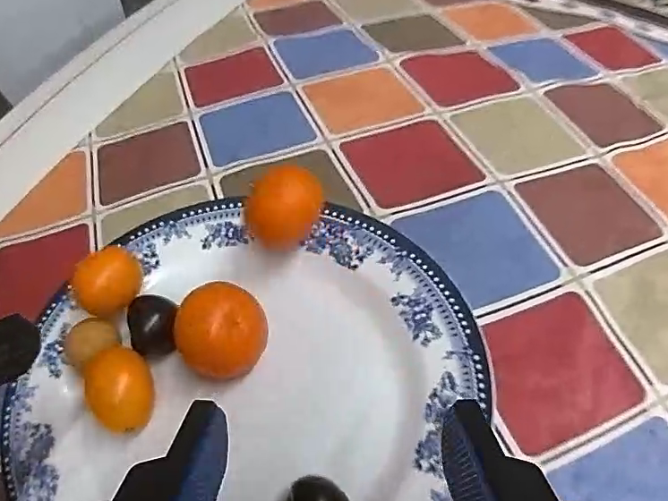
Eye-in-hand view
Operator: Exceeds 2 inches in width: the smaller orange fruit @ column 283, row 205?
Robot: no
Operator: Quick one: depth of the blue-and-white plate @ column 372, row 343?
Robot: 24.1 centimetres
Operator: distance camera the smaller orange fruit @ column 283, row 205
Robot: 25.6 centimetres
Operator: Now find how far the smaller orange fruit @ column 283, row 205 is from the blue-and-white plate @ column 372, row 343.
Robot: 7.6 centimetres
